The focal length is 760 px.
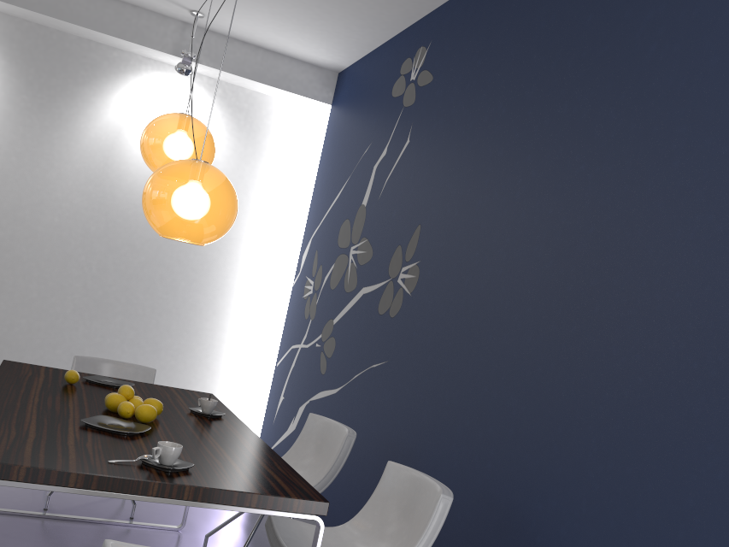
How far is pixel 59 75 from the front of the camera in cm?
623

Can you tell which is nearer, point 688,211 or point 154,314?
point 688,211

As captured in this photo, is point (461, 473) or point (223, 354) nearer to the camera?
point (461, 473)

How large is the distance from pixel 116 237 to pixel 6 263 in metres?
0.89

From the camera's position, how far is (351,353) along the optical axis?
5104mm

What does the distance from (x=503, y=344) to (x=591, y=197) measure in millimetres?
783

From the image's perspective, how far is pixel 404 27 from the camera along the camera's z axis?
5.49 metres

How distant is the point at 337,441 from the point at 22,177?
12.5 ft

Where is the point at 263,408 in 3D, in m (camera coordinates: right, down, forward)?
(-0.93, 1.24, 6.95)

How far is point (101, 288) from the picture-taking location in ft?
21.0

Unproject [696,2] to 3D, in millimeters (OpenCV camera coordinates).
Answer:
(1212, -987, 2796)

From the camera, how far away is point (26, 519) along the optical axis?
3905mm

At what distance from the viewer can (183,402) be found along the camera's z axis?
3.81 m

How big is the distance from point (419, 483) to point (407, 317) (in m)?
1.45

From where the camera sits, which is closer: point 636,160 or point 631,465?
point 631,465

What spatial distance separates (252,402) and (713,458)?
5078 mm

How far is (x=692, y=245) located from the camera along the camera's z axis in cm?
256

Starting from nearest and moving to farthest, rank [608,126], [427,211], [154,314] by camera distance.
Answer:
[608,126] → [427,211] → [154,314]

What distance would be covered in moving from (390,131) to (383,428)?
212cm

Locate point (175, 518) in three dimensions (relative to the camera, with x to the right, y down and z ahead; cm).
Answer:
(-112, 145, 446)

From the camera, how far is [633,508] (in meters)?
2.55

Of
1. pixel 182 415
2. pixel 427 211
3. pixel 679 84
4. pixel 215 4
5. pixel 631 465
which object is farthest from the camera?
pixel 215 4

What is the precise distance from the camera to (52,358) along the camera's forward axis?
20.5 feet
